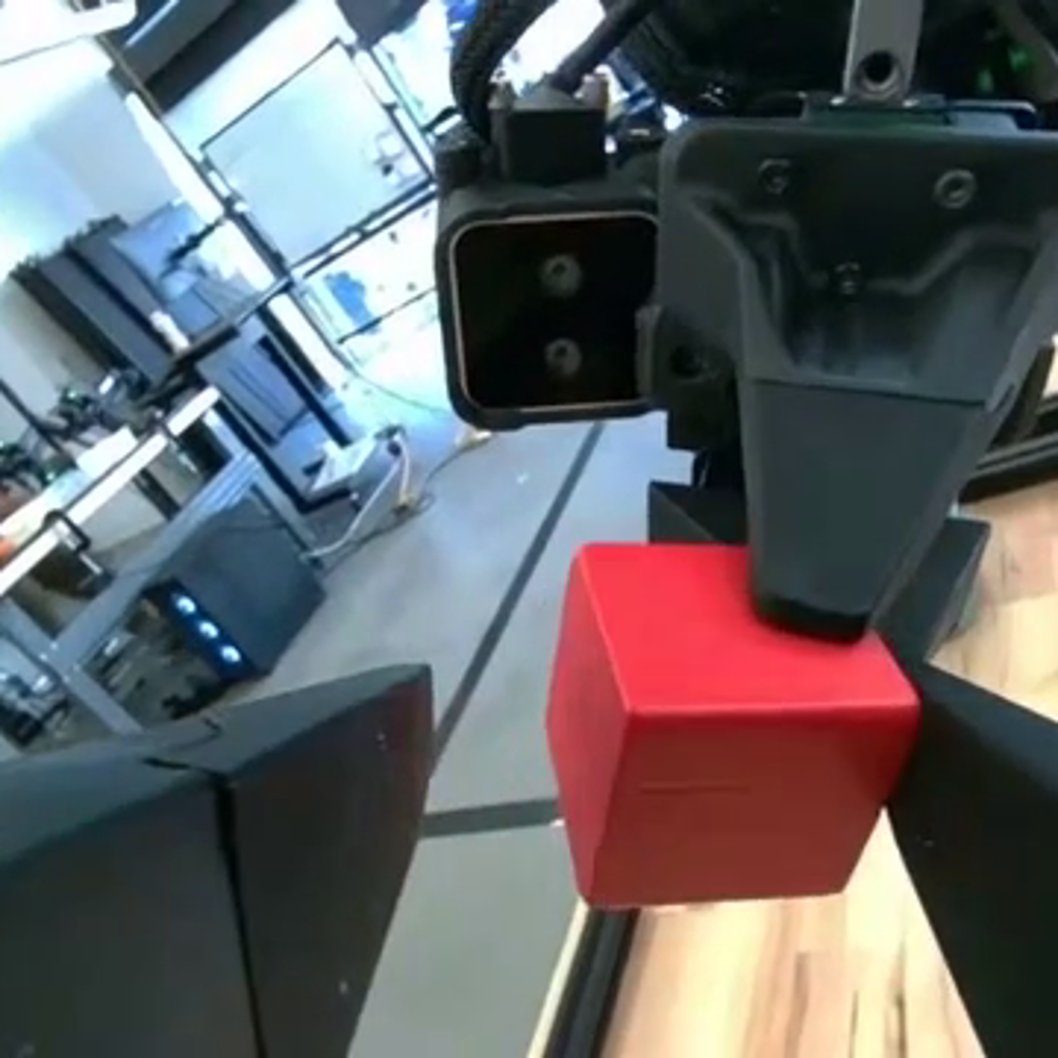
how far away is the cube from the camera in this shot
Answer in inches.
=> 3.5
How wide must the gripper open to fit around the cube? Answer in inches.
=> 1.6
